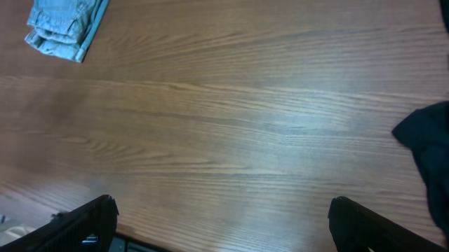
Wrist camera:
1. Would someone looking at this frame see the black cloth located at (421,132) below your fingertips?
No
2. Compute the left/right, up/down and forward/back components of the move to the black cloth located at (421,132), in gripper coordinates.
Right by 30.5 centimeters; down by 8.3 centimeters; forward by 24.1 centimeters
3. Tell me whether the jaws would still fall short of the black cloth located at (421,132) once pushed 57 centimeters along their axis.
No
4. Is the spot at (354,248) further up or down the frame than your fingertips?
Down
